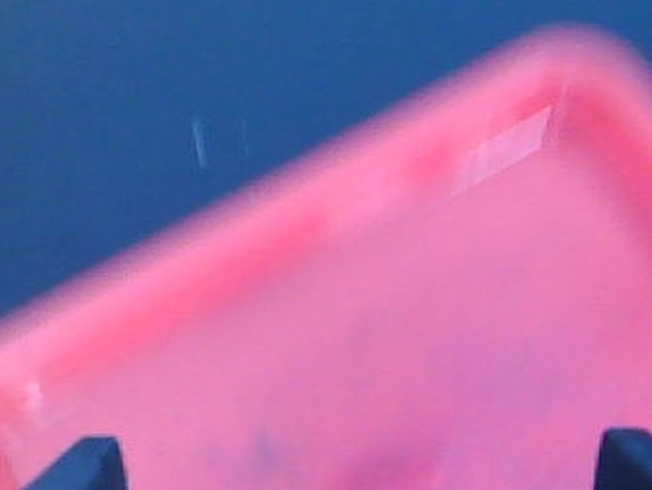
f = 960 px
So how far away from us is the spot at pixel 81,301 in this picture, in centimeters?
About 40.5 cm
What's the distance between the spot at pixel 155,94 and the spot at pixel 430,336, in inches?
About 7.4 in
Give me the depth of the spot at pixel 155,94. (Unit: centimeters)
About 48.9 cm
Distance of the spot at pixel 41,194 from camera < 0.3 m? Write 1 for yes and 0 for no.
0
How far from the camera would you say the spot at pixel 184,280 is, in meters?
About 0.404 m
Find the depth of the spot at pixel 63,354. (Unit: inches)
About 15.5 in
